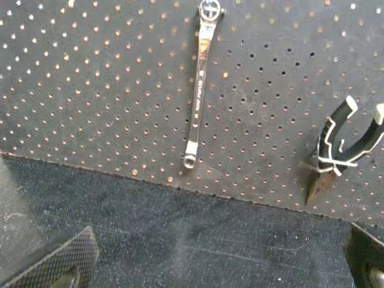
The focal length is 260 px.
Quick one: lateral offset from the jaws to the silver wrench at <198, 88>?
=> I'd say 3 cm to the left.
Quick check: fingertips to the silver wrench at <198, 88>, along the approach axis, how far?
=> 22 cm more.
